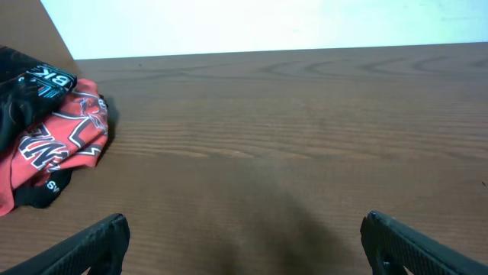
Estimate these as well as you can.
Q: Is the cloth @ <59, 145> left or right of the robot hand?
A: left
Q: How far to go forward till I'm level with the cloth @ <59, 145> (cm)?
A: 21.2
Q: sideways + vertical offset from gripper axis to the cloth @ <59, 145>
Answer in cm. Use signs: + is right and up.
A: [-24.2, -7.8]
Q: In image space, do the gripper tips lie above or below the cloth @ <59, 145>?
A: below
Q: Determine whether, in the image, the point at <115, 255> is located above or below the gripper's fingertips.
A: below
